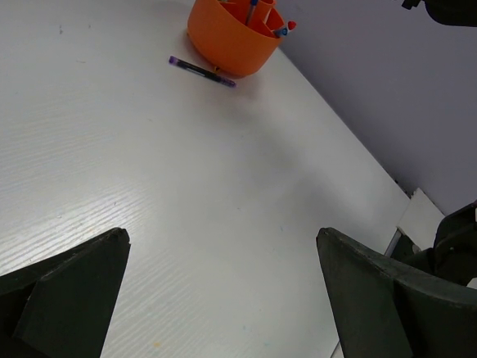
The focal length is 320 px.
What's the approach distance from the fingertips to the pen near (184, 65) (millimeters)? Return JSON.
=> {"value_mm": 374}
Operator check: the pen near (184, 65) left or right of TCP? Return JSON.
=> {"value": "left"}
